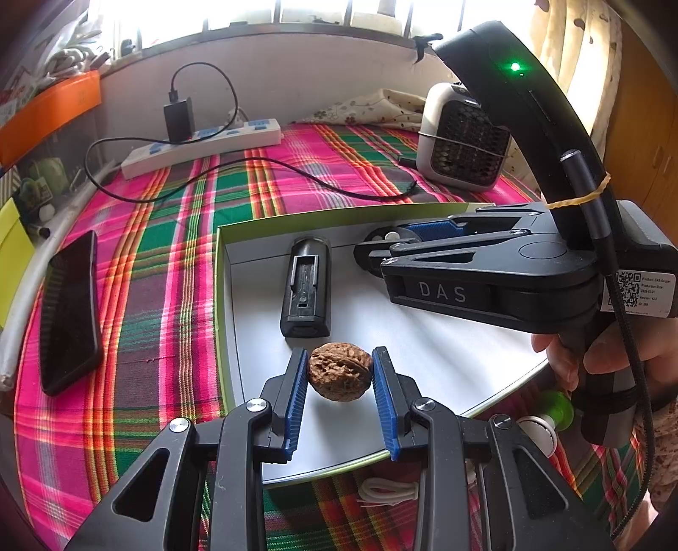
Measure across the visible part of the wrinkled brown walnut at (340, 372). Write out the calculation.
Physical span ~ 2.8 cm
Opposite edges: (340, 342), (340, 402)
Span in the image = 402 - 342 = 60 px
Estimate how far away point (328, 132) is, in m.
0.396
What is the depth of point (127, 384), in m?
0.112
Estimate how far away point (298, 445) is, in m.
0.109
